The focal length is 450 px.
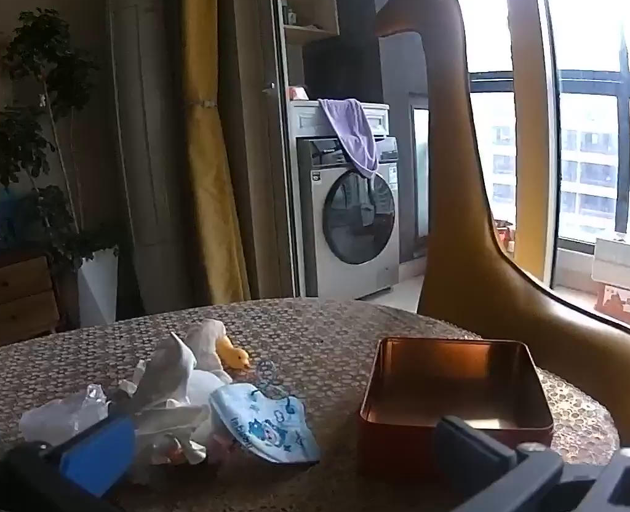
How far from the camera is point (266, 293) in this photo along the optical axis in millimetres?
1967

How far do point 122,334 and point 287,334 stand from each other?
0.294 m

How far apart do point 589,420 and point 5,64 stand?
2.215 meters

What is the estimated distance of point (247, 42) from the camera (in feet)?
5.559

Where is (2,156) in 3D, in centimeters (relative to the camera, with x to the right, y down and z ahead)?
(-127.8, -45.6, 155.0)

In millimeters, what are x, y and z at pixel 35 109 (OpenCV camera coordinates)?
(-1144, -650, 1594)

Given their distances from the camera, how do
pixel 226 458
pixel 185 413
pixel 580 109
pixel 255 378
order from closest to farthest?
pixel 185 413
pixel 226 458
pixel 255 378
pixel 580 109

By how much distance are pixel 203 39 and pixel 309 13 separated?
1.058m

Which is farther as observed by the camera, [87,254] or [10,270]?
[87,254]

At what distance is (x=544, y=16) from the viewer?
3.039ft

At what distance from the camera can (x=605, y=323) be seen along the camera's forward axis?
760 millimetres

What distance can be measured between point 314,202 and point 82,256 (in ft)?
3.354

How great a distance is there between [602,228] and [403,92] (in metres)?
1.360

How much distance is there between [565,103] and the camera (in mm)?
2244

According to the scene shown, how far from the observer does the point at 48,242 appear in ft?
5.540

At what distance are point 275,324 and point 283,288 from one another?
3.954ft

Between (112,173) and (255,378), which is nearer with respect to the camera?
(255,378)

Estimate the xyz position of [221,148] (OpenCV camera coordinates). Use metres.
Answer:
(-0.371, -0.441, 1.802)

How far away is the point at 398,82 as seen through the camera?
7.881 feet

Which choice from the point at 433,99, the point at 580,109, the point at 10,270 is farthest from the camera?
the point at 580,109

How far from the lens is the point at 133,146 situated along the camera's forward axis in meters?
1.786

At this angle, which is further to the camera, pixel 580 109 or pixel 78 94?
pixel 580 109

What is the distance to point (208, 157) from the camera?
1.775 m
